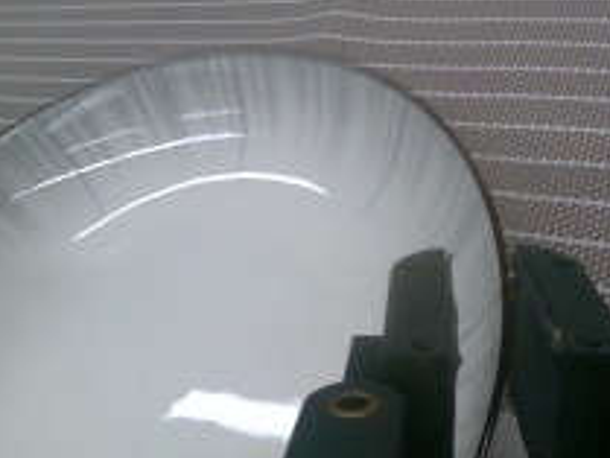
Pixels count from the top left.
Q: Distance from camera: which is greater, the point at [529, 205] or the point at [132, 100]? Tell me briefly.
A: The point at [132, 100] is the farther one.
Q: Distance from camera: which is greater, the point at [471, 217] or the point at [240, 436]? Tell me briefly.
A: The point at [240, 436] is the farther one.
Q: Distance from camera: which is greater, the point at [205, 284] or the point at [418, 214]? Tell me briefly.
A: The point at [205, 284] is the farther one.
